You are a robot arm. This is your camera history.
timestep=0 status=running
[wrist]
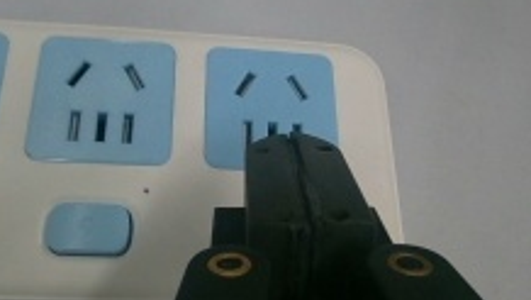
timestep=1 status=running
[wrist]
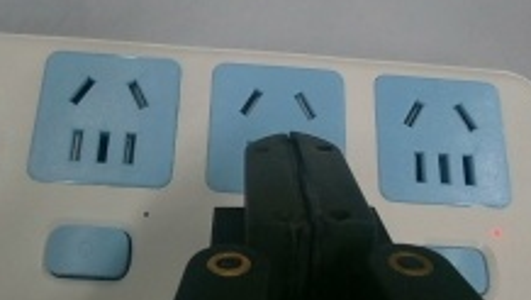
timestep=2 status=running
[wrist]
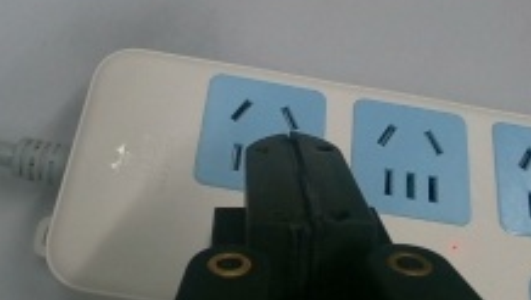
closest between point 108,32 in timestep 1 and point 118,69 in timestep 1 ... Point 118,69 in timestep 1.
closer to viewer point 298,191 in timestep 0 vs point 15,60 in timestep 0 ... Point 298,191 in timestep 0.
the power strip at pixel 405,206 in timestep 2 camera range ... 15 centimeters.
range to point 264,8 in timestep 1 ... 18 centimeters.
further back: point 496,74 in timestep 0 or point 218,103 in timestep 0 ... Point 496,74 in timestep 0.
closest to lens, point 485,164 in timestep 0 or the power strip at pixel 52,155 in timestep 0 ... The power strip at pixel 52,155 in timestep 0.
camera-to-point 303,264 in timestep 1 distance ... 8 centimeters.
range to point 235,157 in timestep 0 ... 13 centimeters.
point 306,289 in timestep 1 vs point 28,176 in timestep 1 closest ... Point 306,289 in timestep 1.
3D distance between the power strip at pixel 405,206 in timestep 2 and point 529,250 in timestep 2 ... 4 centimeters.
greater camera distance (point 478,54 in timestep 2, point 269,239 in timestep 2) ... Point 478,54 in timestep 2.
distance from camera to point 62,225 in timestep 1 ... 12 centimeters.
